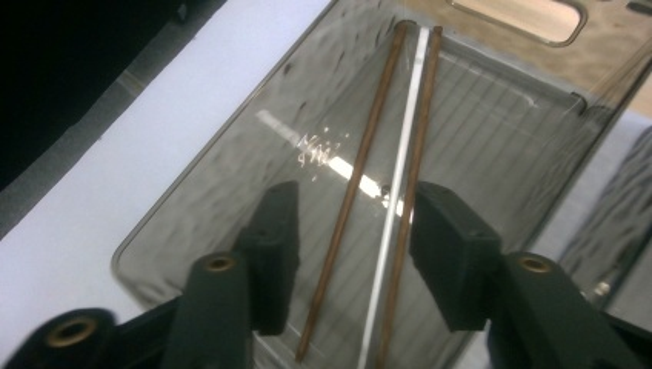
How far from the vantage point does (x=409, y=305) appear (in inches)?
7.97

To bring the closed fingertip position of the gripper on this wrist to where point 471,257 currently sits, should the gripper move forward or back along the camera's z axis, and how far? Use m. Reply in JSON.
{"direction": "back", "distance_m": 0.048}

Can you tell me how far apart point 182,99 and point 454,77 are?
0.225 meters

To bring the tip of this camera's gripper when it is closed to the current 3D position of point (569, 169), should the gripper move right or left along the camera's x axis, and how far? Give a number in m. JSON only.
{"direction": "right", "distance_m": 0.100}

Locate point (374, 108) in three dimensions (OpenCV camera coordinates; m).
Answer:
(0.036, -0.057, 0.245)

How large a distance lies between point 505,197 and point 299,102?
5.76 inches

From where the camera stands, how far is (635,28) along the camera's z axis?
0.554 ft

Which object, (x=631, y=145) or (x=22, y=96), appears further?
(x=22, y=96)

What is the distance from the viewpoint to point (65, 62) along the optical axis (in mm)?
944

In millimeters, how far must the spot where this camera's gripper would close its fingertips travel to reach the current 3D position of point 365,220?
113

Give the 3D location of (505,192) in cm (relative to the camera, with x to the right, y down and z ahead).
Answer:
(11.4, 0.5, 21.1)

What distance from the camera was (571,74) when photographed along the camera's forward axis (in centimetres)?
21.3

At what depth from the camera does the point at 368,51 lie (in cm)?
25.8

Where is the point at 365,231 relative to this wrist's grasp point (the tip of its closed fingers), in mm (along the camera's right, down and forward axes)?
(18, 22, 109)

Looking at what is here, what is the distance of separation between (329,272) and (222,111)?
162 millimetres

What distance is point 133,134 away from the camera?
291 mm

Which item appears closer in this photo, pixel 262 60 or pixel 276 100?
pixel 276 100

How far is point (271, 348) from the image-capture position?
21.2 centimetres

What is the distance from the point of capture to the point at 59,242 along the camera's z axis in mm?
271

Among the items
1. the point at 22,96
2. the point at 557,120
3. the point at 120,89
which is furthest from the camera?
the point at 120,89

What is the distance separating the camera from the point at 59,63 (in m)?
0.934

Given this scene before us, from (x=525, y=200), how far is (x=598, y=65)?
9.0cm

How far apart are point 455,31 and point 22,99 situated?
3.790 feet

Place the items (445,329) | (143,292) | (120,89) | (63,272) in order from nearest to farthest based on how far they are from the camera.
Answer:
(143,292) < (445,329) < (63,272) < (120,89)

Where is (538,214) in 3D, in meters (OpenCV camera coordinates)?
(0.096, 0.013, 0.148)

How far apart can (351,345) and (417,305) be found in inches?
1.85

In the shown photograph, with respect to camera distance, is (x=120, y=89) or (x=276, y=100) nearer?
(x=276, y=100)
